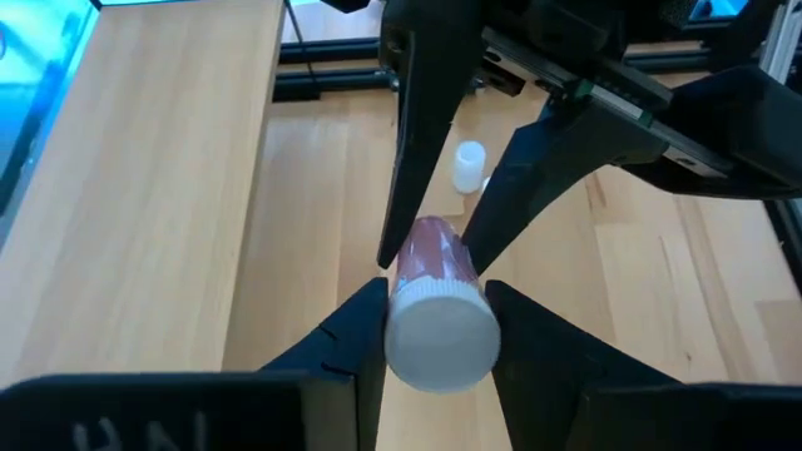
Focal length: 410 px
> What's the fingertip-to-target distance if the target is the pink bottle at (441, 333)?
0.019 m.
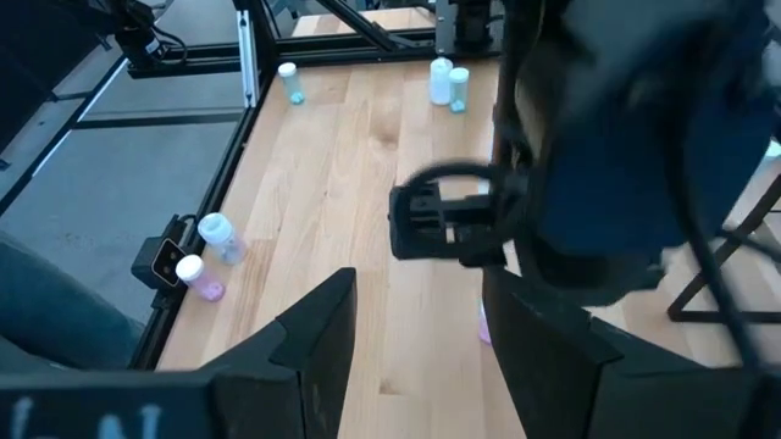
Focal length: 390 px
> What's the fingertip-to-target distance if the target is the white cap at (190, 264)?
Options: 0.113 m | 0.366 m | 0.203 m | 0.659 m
0.366 m
